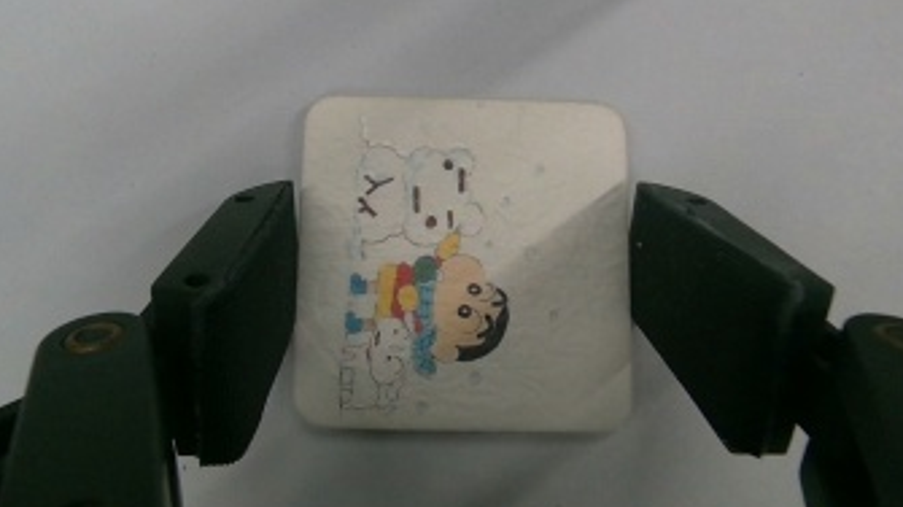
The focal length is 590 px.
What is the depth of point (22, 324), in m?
0.104
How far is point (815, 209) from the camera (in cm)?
10.9
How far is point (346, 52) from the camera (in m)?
0.110
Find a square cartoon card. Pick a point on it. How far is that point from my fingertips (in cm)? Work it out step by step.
Where the fingertips would meet: at (479, 254), depth ~ 11.2 cm
Square cartoon card: at (462, 324), depth ~ 10.1 cm
Ahead = object depth - fingertip depth = 10.1 - 11.2 = -1.1 cm
Right of the fingertips ~ -0.4 cm
Down from the fingertips ~ 1.2 cm
Straight-line distance = sqrt(ahead**2 + right**2 + down**2) = sqrt((-1.1)**2 + (-0.4)**2 + 1.2**2) = 1.7 cm
